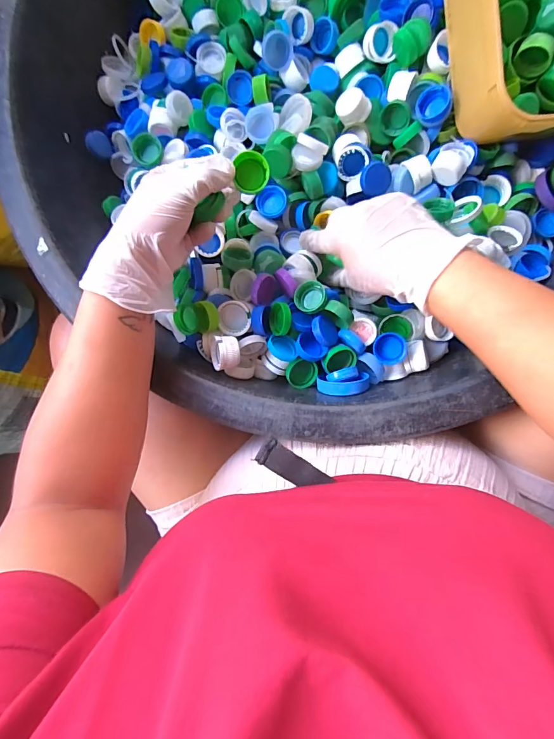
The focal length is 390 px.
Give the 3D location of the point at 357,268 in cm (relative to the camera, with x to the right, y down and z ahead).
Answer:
(6.7, -8.5, 32.5)

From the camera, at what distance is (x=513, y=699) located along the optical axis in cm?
14.2

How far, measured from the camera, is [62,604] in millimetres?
209

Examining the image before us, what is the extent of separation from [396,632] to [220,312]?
28.5 centimetres

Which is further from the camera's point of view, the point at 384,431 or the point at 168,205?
the point at 384,431

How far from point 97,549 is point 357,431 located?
0.712 feet

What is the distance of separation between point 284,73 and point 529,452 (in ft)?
1.531

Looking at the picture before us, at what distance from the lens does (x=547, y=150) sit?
0.405m

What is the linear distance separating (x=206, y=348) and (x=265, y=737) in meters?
0.292

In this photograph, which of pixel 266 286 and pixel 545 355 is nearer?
pixel 545 355

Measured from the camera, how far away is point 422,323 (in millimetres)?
369

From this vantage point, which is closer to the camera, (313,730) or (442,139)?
(313,730)

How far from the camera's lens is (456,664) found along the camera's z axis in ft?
0.516

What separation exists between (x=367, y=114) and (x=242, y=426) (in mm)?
338

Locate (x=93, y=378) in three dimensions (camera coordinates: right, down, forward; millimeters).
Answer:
(-134, 6, 283)

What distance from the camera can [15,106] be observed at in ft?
1.206

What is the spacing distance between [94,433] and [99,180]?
1.074 ft

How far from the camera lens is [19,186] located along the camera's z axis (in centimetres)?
36.6

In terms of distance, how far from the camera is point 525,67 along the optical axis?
1.204 ft

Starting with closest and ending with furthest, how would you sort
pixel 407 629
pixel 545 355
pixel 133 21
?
pixel 407 629
pixel 545 355
pixel 133 21

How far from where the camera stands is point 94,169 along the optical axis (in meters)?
0.452

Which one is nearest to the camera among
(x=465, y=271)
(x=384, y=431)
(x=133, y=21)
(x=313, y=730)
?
(x=313, y=730)

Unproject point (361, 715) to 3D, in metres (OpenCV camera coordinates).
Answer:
(0.031, 0.128, 0.143)
